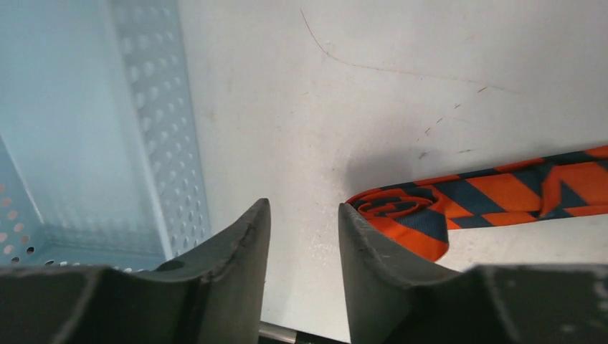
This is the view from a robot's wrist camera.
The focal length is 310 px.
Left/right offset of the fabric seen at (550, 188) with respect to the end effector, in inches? The TCP must translate sideways to align with the fabric seen at (550, 188), by 7 in right.
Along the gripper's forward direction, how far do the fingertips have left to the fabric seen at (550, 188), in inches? Counting only the direction the gripper points, the fabric seen at (550, 188) is ahead of the jaw tips by 2 in.
